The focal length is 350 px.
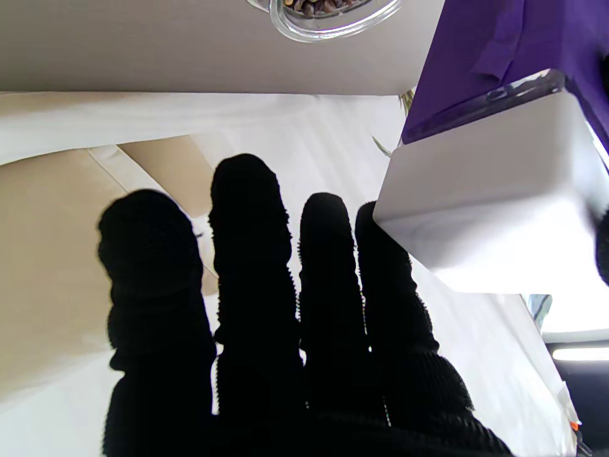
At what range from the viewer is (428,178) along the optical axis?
94 millimetres

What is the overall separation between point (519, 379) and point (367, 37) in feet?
2.640

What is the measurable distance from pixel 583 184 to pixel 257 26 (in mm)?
432

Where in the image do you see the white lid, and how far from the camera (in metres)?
(495, 204), 0.077 metres

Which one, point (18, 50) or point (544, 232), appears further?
point (18, 50)

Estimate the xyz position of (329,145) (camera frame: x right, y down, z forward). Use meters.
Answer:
(0.050, -0.160, 0.663)

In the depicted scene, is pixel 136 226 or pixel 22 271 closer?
pixel 136 226

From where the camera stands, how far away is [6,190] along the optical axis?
337 millimetres

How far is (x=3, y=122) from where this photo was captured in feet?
1.154

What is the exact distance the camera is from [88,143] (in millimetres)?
391

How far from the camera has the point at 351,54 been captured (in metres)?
0.581

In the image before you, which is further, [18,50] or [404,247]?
[18,50]

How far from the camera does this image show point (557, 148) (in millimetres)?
72

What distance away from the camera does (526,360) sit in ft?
2.723

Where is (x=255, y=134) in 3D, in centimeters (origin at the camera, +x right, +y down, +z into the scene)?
(-7.6, -15.0, 55.5)

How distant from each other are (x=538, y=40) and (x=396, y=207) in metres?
0.064

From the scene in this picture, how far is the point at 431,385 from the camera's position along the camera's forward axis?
3.68 inches

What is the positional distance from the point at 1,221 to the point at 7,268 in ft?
0.145
